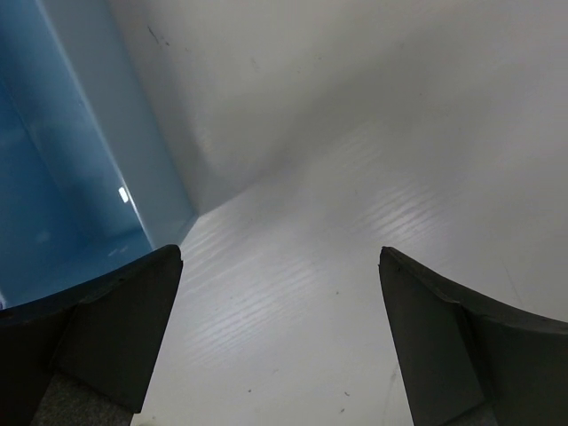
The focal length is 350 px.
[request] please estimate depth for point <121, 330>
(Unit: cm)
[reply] 9.9 centimetres
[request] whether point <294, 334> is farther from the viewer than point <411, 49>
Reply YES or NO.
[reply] YES
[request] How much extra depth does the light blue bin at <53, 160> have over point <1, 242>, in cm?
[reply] 3.5 centimetres
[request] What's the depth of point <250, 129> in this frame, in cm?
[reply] 20.2 centimetres
